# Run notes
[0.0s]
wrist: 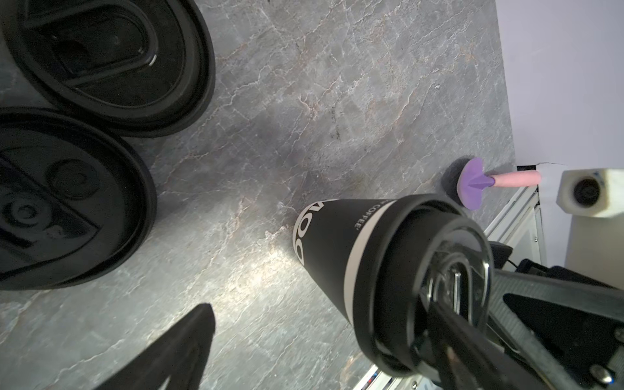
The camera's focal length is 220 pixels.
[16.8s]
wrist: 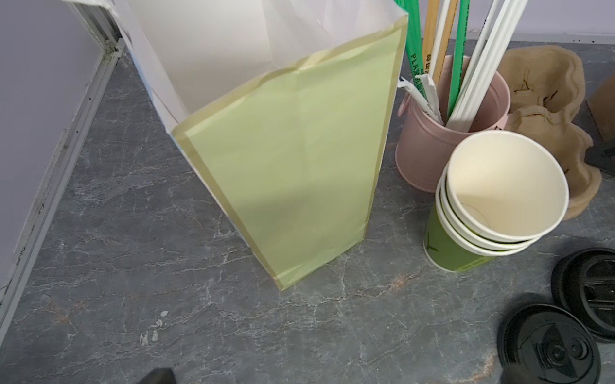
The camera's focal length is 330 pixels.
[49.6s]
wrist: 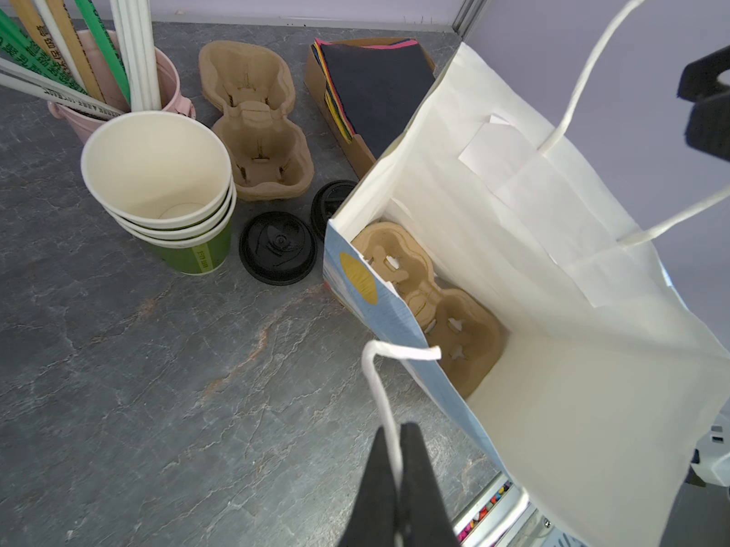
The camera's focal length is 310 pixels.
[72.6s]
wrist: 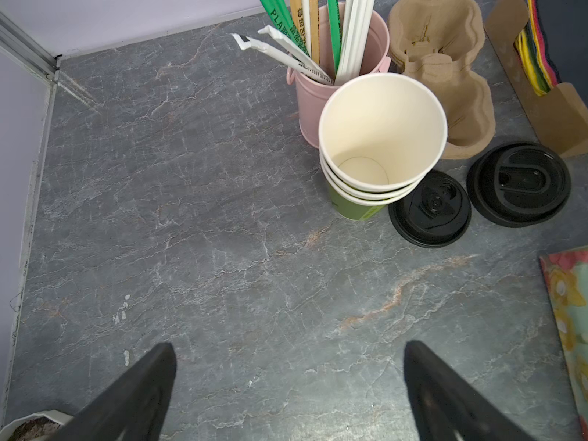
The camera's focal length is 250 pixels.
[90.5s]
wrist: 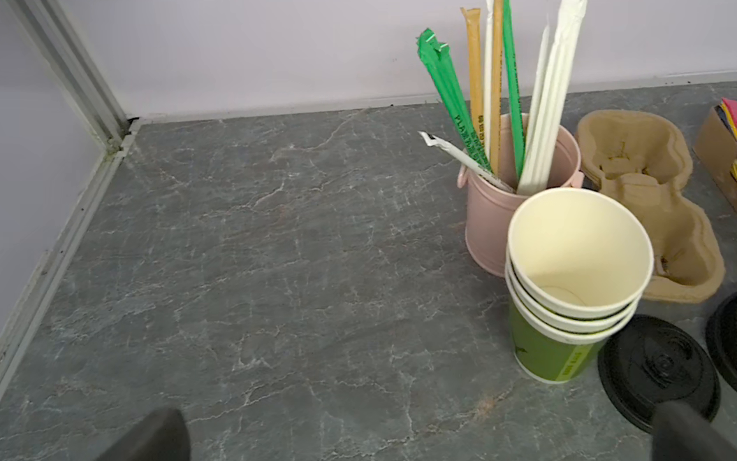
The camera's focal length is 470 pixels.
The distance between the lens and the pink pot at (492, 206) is 38 centimetres.
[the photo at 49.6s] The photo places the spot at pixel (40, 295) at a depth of 31 centimetres.
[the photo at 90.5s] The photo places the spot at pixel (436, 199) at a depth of 52 centimetres.
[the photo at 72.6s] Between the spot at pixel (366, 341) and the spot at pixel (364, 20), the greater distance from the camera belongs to the spot at pixel (366, 341).
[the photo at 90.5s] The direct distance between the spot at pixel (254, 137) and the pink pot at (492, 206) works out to 35 centimetres.
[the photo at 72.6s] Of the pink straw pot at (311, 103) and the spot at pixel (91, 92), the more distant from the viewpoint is the spot at pixel (91, 92).
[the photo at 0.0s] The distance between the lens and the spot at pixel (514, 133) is 40 centimetres.
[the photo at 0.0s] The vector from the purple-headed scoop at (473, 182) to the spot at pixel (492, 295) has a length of 24 centimetres.
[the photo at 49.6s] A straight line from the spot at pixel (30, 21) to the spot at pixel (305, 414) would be 38 centimetres long.
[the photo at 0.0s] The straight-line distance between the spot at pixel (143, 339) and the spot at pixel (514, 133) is 57 centimetres.
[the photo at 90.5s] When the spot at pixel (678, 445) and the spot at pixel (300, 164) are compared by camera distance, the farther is the spot at pixel (300, 164).
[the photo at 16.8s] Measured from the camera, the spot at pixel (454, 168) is 26 centimetres away.
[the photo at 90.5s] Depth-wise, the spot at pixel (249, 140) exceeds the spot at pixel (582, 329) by 32 centimetres.
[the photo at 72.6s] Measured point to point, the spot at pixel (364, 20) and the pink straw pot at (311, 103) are 8 centimetres apart.
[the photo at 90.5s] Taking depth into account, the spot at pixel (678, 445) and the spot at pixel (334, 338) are 37 centimetres apart.
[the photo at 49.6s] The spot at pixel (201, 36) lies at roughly 46 centimetres from the camera.
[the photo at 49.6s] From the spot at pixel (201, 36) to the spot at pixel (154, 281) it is 35 centimetres.
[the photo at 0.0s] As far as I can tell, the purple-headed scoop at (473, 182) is 32 centimetres from the camera.
